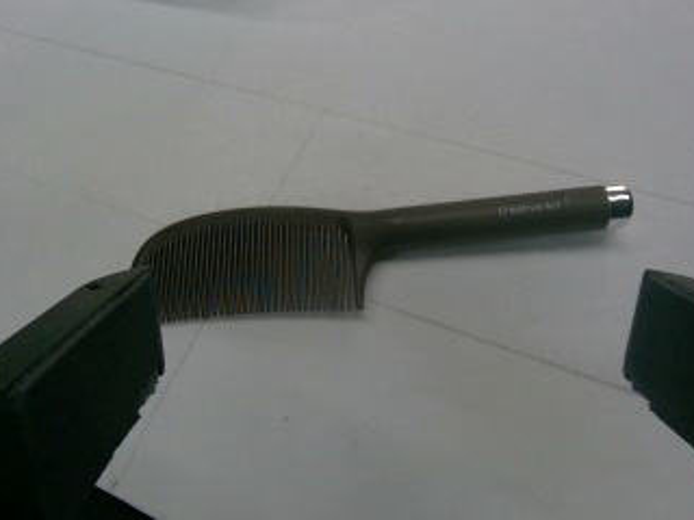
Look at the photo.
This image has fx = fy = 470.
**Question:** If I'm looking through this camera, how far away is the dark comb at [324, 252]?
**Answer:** 8.1 inches

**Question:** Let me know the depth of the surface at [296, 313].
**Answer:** 8.0 inches

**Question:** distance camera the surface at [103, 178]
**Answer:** 9.7 inches

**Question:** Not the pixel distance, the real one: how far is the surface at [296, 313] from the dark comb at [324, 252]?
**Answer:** 1.1 inches

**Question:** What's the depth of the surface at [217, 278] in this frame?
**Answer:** 8.2 inches

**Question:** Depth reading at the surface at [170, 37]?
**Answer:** 11.5 inches

